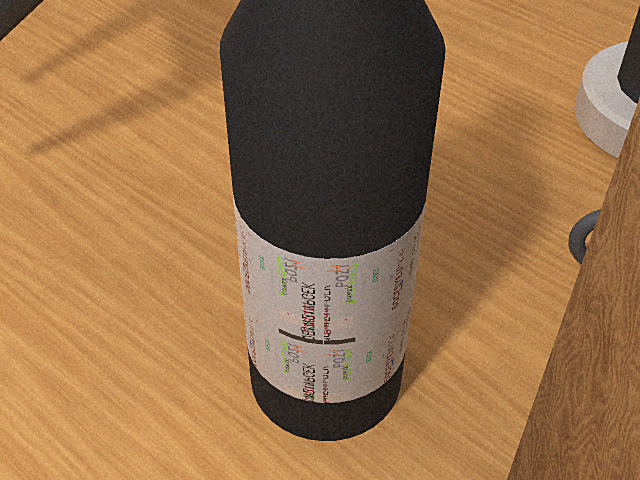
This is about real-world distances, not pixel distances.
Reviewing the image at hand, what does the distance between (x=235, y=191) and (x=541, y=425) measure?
161mm

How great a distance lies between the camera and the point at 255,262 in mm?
404

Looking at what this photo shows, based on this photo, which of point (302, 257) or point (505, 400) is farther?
point (505, 400)

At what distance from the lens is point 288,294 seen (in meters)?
0.403

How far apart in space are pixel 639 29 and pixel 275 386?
0.353m

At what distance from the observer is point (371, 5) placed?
0.310m

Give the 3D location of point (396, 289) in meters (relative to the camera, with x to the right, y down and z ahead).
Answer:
(0.035, 0.023, 0.415)

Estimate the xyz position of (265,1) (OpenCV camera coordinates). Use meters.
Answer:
(-0.019, -0.085, 0.318)

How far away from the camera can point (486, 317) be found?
1.809 ft

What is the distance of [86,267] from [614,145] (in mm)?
374

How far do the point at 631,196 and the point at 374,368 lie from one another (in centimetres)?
21.6

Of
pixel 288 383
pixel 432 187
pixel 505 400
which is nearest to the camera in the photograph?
pixel 288 383

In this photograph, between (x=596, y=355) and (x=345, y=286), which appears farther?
(x=345, y=286)

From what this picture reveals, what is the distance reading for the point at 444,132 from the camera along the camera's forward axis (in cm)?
66.5

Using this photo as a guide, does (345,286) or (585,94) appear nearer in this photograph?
(345,286)

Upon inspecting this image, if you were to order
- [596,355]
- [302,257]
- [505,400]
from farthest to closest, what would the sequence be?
[505,400] > [302,257] > [596,355]

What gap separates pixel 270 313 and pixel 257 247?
0.142 ft

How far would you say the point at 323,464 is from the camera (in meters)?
0.485

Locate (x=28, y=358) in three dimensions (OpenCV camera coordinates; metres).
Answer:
(-0.172, 0.070, 0.529)

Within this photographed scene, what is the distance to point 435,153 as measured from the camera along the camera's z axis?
25.56 inches

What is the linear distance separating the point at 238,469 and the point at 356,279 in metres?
0.153

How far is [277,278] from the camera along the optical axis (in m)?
0.398

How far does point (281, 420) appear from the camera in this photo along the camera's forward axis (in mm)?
492
